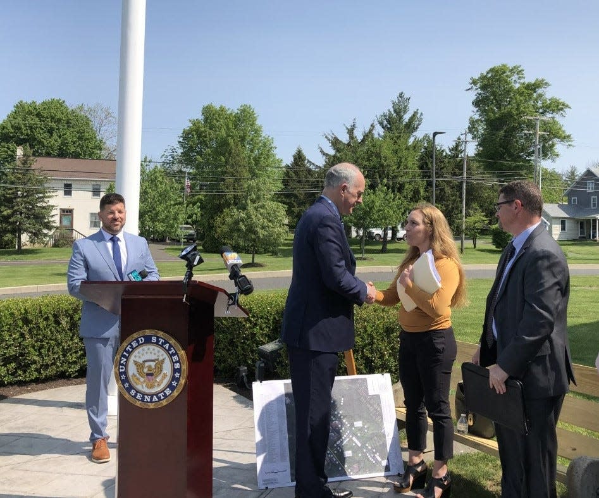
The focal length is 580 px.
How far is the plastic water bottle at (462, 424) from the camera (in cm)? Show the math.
Opposite edges: (462, 412), (462, 434)
Actual span across the line of sight ≈ 13.4 cm
Apparent span = 434 − 412 = 22 px
Distance = focal length × actual span ÷ apparent span = 580 × 13.4 ÷ 22 = 353.3 cm
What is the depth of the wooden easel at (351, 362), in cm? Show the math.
Opposite edges: (347, 350), (352, 375)
Actual span across the line of sight ≈ 19.8 cm
Apparent span = √((352 − 347)² + (375 − 350)²) = 25 px
Distance = focal length × actual span ÷ apparent span = 580 × 19.8 ÷ 25 = 459.4 cm
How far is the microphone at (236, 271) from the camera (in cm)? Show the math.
Opposite edges: (225, 246), (247, 295)
Actual span across the line of sight ≈ 29.2 cm
Apparent span = √((247 − 225)² + (295 − 246)²) = 54 px
Distance = focal length × actual span ÷ apparent span = 580 × 29.2 ÷ 54 = 313.6 cm
